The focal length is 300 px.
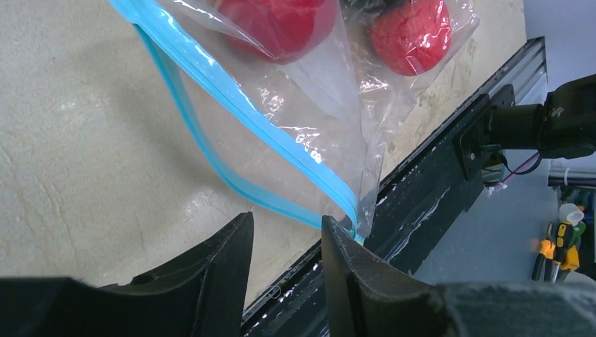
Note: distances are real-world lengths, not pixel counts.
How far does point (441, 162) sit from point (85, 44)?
375mm

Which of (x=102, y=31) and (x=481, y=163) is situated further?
(x=481, y=163)

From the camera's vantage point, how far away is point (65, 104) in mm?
154

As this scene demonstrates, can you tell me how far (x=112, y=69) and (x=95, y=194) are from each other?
6.9 cm

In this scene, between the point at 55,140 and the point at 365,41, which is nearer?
the point at 55,140

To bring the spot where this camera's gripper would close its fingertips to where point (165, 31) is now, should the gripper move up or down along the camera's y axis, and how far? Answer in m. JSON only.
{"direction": "up", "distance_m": 0.074}

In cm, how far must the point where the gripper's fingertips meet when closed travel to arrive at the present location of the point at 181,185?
8.5

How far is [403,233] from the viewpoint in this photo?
0.342 metres

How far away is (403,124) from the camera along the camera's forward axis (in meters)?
0.336

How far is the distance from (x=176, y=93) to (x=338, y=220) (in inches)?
6.95

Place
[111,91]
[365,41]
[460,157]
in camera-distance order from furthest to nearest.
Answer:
[460,157] → [365,41] → [111,91]

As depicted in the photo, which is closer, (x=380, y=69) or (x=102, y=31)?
(x=102, y=31)

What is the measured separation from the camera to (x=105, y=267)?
0.561 feet

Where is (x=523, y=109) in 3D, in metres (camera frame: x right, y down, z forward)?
(0.304, -0.083, 0.411)

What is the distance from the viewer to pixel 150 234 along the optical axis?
185 mm

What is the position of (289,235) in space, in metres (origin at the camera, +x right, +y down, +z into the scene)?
(-0.010, 0.054, 0.251)

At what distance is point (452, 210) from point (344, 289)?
1.271 feet

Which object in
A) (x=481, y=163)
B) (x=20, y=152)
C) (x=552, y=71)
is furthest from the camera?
(x=552, y=71)

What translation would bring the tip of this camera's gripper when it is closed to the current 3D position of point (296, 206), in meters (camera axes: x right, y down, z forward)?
(0.003, 0.006, 0.104)

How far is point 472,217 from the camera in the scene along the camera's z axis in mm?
447

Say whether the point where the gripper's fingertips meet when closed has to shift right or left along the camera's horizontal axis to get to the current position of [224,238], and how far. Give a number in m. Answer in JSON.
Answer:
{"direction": "left", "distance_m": 0.020}

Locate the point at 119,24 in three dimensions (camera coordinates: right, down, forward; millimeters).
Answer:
(-101, -81, 166)

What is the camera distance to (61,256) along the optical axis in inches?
6.24

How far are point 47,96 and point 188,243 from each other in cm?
11.2

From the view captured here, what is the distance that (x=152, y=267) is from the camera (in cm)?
18.7

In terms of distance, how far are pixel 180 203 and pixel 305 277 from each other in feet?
0.416

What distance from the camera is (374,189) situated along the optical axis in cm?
30.7
